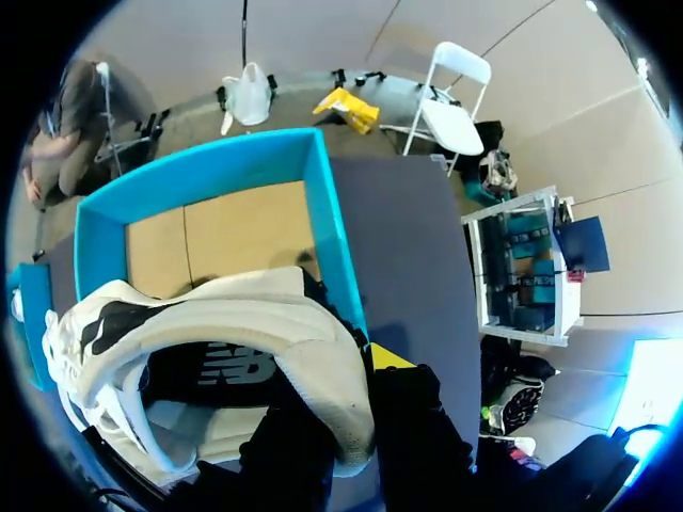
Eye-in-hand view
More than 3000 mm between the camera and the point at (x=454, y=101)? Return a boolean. False
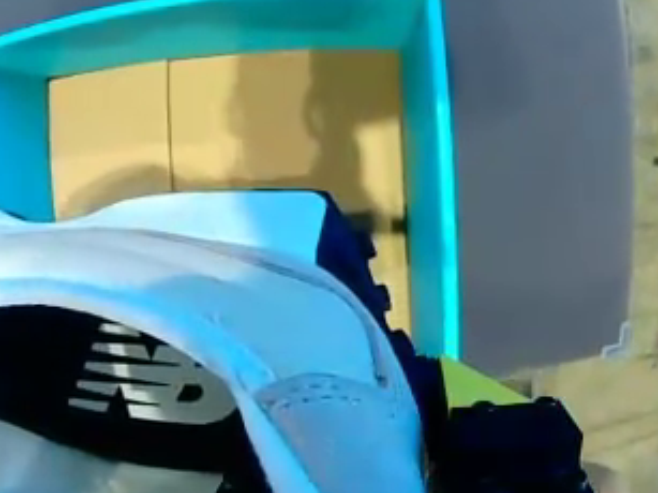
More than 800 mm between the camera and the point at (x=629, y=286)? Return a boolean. False
